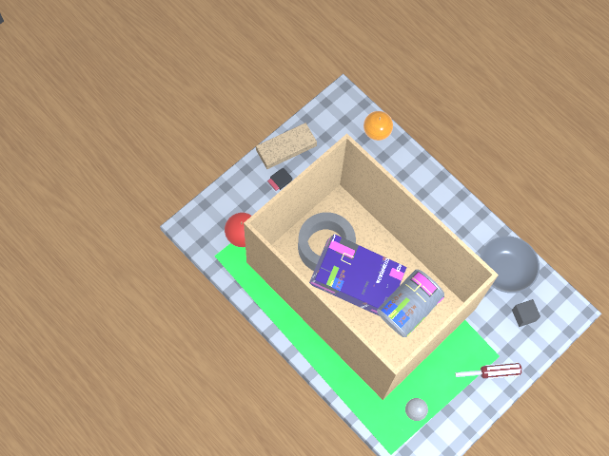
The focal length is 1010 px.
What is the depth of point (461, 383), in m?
1.94
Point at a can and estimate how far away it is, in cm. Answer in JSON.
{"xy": [411, 303], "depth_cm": 183.2}
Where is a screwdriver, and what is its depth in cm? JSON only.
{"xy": [495, 370], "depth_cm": 192.5}
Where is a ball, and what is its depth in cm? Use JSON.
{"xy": [416, 409], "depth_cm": 187.7}
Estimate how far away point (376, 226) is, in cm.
204.6
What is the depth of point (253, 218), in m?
1.81
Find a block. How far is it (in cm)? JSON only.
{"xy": [525, 313], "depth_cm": 195.8}
